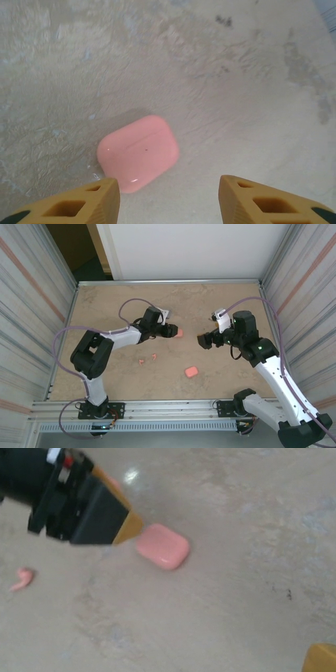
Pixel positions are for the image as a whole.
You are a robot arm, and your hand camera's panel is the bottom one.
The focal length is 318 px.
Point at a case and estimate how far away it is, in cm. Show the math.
Pixel: (162, 547)
Opposite edges: (153, 562), (172, 531)
Span in pixels = √((172 - 153)² + (562 - 531)²) = 36 px
Real span ≈ 4.5 cm
Depth = focal length × real span / span in pixels = 318 × 4.5 / 36 = 39.8 cm
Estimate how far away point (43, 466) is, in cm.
25.6
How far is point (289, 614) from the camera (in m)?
0.330
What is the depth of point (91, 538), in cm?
28.6
